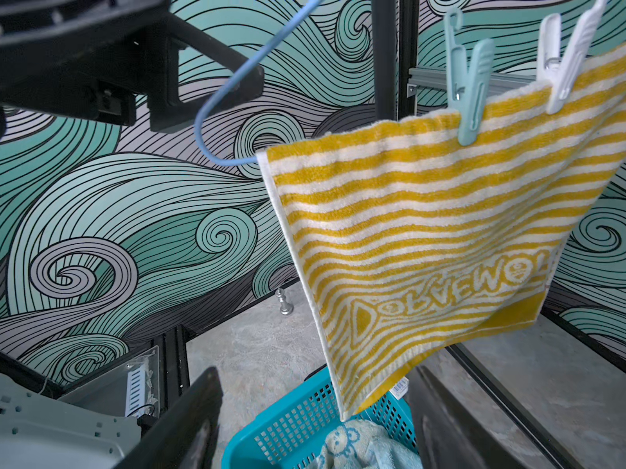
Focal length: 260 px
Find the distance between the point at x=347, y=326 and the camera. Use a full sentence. Seen from the camera, the point at x=347, y=326 lies at a depth of 247 mm.
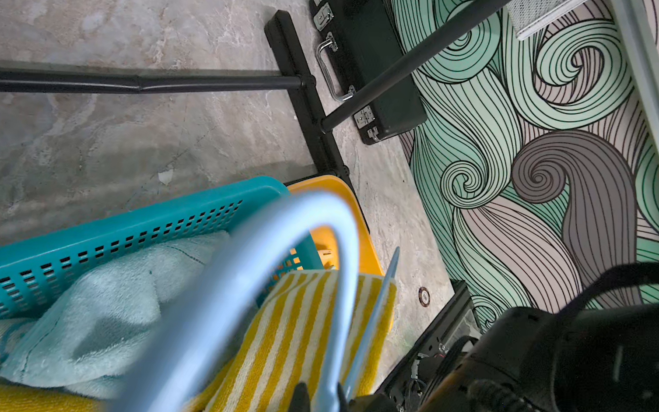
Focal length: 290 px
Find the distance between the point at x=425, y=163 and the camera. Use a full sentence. Seen from the camera, the point at x=425, y=163 lies at a depth of 785 mm.
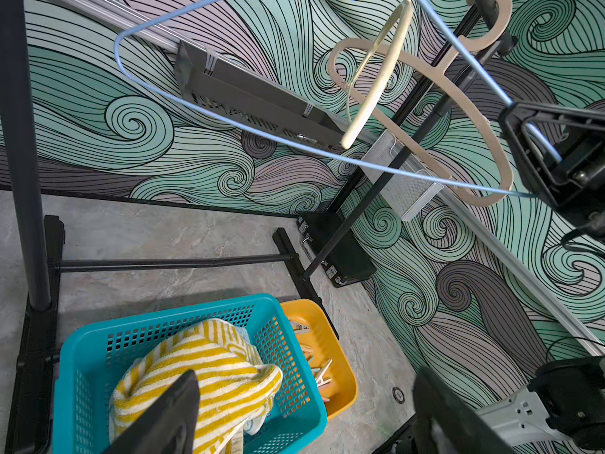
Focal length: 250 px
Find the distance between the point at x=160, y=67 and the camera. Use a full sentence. Seen from the camera, the point at x=160, y=67 lies at a depth of 552 mm.
